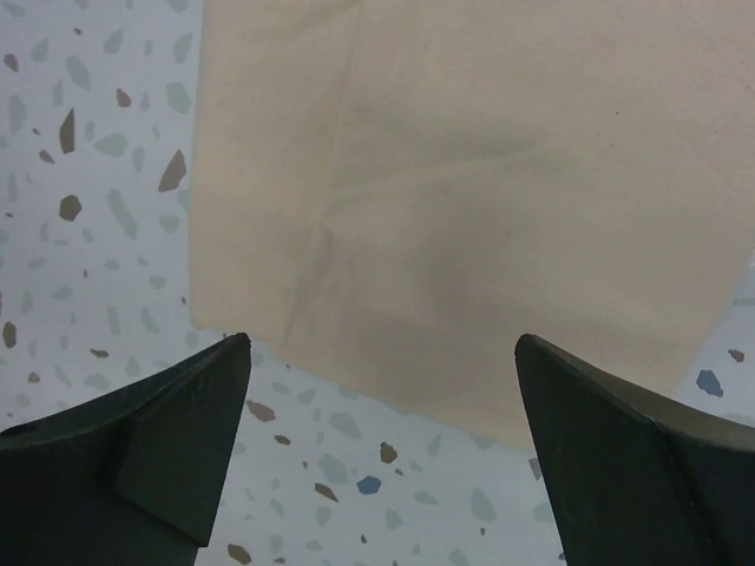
Moving straight along its axis, the tool tip reaches the level of the cloth at pixel (538, 170) after 8 cm.
Taken left-right from the claw, the cloth at pixel (538, 170) is located 7 cm to the right.
